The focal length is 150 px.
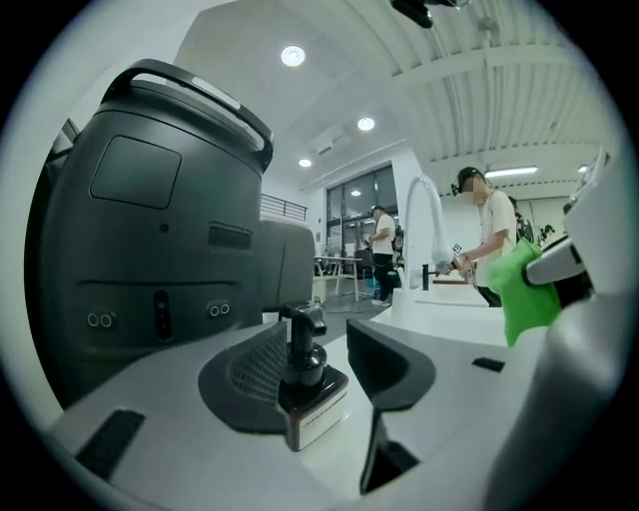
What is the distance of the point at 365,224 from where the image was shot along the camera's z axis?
17.327 ft

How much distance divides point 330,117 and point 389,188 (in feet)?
9.57

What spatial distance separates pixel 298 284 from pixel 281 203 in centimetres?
579.9

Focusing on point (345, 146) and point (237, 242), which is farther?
point (345, 146)

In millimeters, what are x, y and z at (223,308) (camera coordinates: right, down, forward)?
(-207, 130, 288)

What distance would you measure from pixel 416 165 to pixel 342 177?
271.0cm

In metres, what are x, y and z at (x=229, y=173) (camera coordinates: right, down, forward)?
(-0.212, -0.187, 0.310)

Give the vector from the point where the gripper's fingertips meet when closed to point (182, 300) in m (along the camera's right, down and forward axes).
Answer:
(-0.258, 0.041, 0.106)

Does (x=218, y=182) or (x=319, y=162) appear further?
(x=319, y=162)

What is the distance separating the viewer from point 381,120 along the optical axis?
3.25 metres

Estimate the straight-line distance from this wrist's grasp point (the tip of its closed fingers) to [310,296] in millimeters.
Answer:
707

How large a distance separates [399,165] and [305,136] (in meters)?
3.22

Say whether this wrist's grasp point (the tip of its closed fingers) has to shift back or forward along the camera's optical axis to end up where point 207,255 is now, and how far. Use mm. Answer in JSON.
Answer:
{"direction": "forward", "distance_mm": 157}

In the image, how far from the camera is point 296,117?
11.514 feet

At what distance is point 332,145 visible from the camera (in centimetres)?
443.6

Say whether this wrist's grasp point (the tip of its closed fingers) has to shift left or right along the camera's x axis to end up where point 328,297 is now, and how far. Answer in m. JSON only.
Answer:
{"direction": "right", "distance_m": 0.210}

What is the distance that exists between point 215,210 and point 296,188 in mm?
6728

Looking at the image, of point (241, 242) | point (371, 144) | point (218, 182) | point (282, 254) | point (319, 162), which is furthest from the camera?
point (319, 162)

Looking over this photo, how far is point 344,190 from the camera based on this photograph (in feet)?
19.18

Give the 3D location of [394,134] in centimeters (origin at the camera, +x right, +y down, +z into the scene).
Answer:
(241.7, -361.4, 366.4)

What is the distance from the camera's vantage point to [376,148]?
434.4 cm

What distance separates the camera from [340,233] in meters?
5.94

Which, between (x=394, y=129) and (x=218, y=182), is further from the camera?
(x=394, y=129)

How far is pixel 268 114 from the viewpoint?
3.32m

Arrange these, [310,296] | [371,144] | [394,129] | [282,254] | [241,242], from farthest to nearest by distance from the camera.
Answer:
1. [371,144]
2. [394,129]
3. [310,296]
4. [282,254]
5. [241,242]

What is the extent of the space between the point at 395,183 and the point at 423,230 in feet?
5.67

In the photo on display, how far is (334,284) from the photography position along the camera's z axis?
2.84 m
